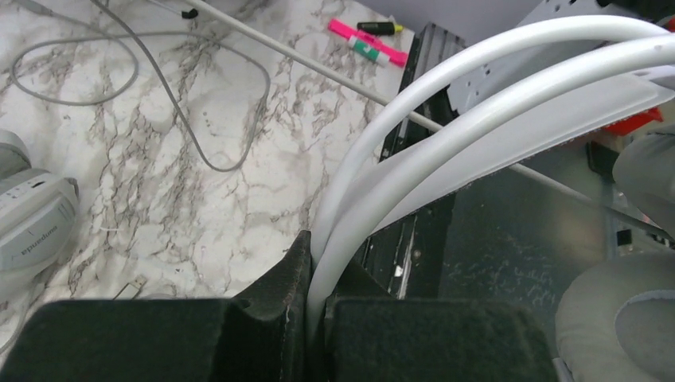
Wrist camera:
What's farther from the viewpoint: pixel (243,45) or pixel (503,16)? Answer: pixel (503,16)
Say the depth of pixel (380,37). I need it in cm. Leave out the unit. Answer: 67.0
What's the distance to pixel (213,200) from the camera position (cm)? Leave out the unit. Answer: 46.5
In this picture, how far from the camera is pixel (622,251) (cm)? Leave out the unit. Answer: 69.7
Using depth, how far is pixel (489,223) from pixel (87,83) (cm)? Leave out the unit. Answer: 65.5
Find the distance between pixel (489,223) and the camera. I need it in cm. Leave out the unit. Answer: 60.6
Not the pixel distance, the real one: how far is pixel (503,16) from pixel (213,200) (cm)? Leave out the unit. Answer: 64.5
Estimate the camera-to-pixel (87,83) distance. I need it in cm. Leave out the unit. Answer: 46.1
